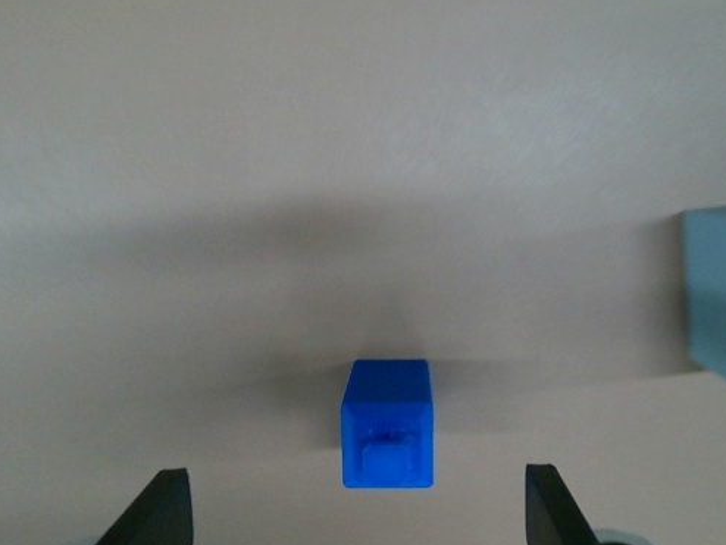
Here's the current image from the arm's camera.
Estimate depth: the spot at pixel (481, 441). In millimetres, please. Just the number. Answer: 348
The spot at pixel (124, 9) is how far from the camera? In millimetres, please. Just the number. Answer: 324
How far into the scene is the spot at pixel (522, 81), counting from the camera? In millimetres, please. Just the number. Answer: 314
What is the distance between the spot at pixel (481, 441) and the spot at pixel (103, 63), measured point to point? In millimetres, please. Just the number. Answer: 315
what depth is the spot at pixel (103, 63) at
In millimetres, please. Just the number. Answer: 330
